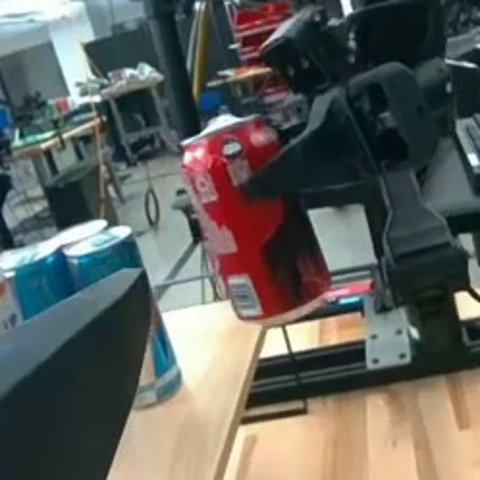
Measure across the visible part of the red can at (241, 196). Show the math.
Physical size ≈ 12.7 cm
Edge pixels: (213, 122), (289, 320)
Size in pixels = √((289 − 213)² + (320 − 122)²) = 212 px
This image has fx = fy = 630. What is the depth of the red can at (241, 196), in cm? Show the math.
Depth = focal length × physical size ÷ size in pixels = 630 × 12.7 ÷ 212 = 37.7 cm
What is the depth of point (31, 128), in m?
4.695
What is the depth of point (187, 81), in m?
1.138
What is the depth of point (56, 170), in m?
4.593
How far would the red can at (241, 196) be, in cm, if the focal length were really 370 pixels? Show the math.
Depth = focal length × physical size ÷ size in pixels = 370 × 12.7 ÷ 212 = 22.2 cm
